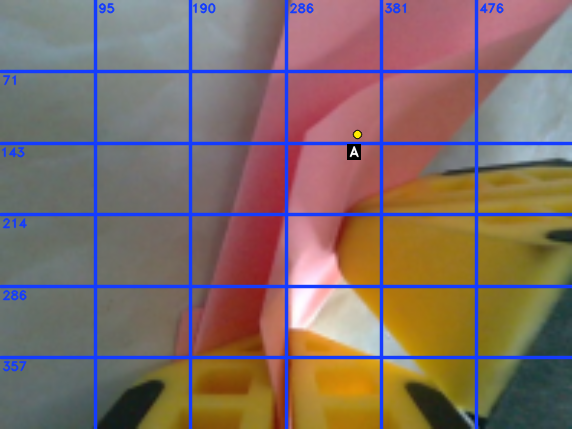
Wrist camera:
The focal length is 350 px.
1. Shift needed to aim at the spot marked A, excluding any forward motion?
1.6cm right, then 5.4cm up
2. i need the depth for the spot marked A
about 7.7cm
